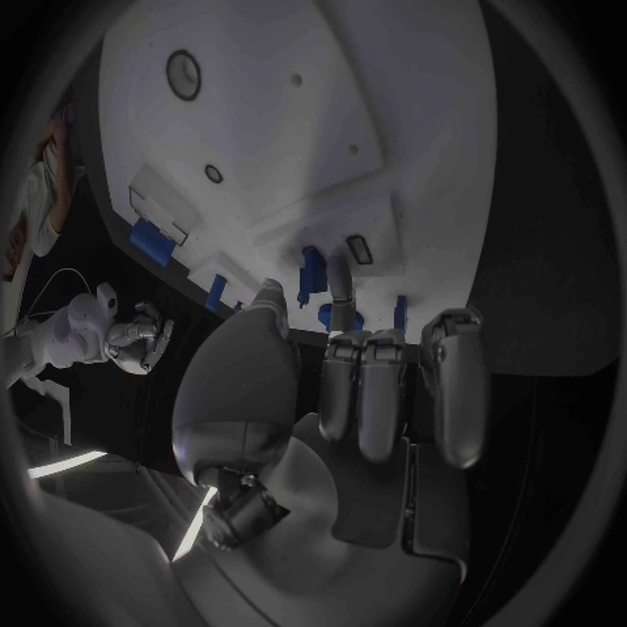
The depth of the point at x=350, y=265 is 4.9 in.
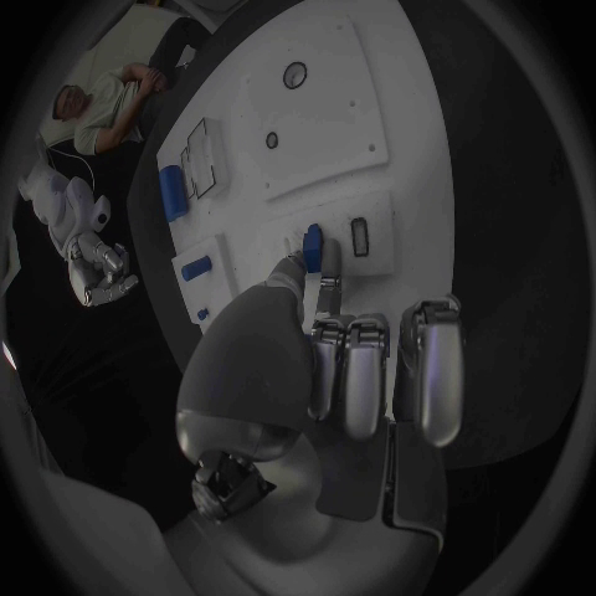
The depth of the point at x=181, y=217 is 8.4 in.
